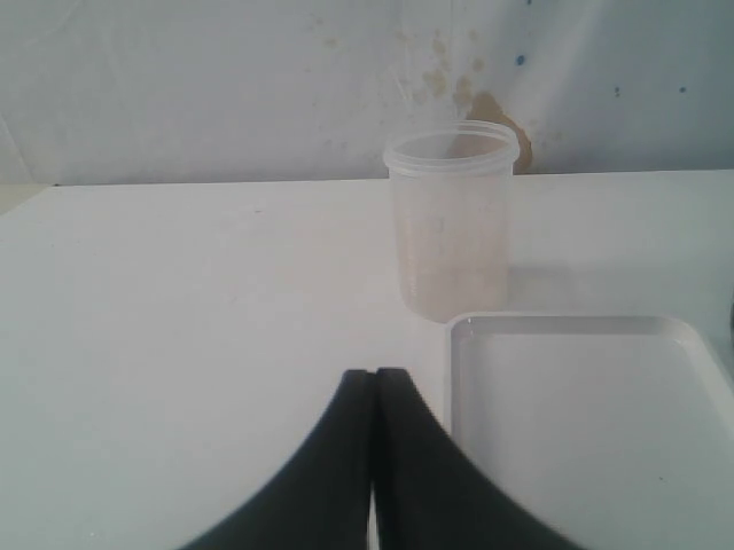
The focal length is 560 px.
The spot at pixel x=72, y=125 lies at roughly seventy-six centimetres from the camera.
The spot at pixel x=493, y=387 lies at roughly thirty-eight centimetres from the camera.
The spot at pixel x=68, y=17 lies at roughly sixty-nine centimetres from the camera.
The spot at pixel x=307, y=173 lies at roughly seventy-six centimetres from the camera.
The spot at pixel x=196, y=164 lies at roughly seventy-seven centimetres from the camera.
